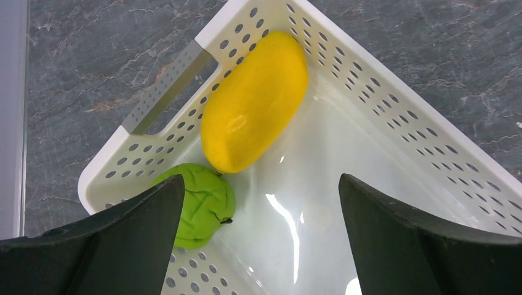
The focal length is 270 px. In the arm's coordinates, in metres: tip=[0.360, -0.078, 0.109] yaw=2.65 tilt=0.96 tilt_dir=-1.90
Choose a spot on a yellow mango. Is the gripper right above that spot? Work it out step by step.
Yellow mango: pixel (256, 98)
Going straight down, the gripper lands at: (286, 174)
Gap right in the image ≈ -0.014 m
Gap up in the image ≈ 0.057 m
Image right, in the arm's axes = (cos(yaw), sin(yaw)) = (cos(2.65), sin(2.65)) = (-0.882, 0.472)
Image up, in the arm's axes = (-sin(yaw), cos(yaw)) = (-0.472, -0.882)
Move = gap right × image right + gap up × image up = -0.014 × (-0.882, 0.472) + 0.057 × (-0.472, -0.882) = (-0.015, -0.057) m
Target = tip + move = (0.360, -0.078) + (-0.015, -0.057) = (0.345, -0.135) m
Distance to move = √((-0.015)² + (-0.057)²) = 0.059 m
Lined up (within 0.02 m)? 0.059 ≥ 0.02, so no
